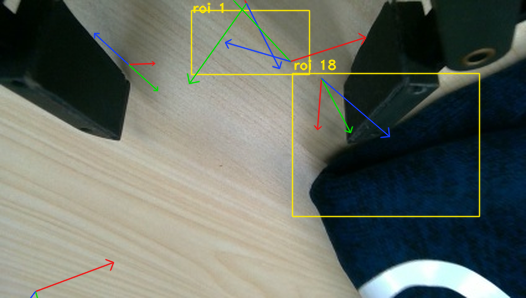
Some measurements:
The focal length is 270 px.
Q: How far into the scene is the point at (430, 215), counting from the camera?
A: 4.1 in
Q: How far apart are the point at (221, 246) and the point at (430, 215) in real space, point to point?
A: 4.0 in
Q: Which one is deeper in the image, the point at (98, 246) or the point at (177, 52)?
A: the point at (98, 246)
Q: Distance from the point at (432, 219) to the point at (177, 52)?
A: 4.6 in
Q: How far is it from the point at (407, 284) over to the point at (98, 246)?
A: 6.9 in
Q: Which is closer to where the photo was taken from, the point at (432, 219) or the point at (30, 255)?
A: the point at (432, 219)
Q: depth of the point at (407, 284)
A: 6.0 in
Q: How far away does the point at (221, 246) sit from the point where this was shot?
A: 5.8 in
